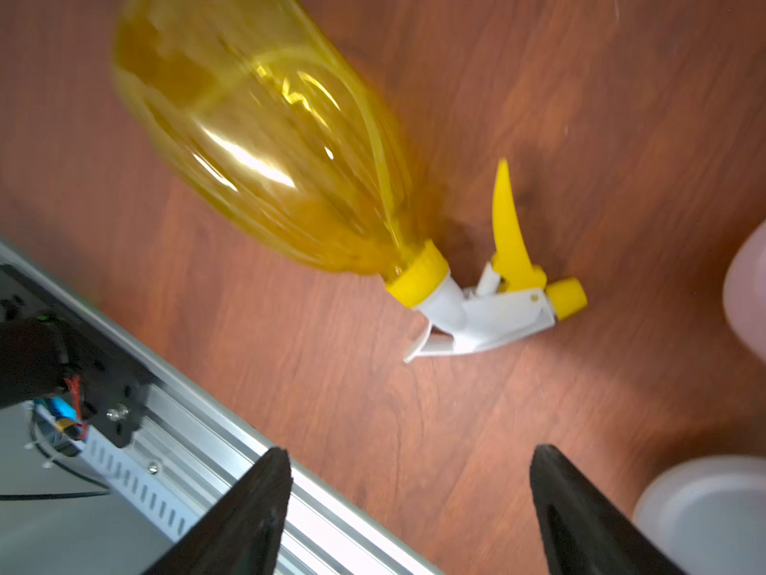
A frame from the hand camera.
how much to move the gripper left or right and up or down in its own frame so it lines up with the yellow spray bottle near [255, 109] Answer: In gripper coordinates, pointing the fingers straight at the yellow spray bottle near [255, 109] calls for a shift of 5.8 cm to the left and 8.8 cm up.
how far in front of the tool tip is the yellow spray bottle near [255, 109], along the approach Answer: Only counting the approach direction, the yellow spray bottle near [255, 109] is forward of the fingertip plane by 6.7 cm.
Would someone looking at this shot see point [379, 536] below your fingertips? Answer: Yes.
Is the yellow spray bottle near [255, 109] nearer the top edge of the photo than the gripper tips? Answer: Yes.
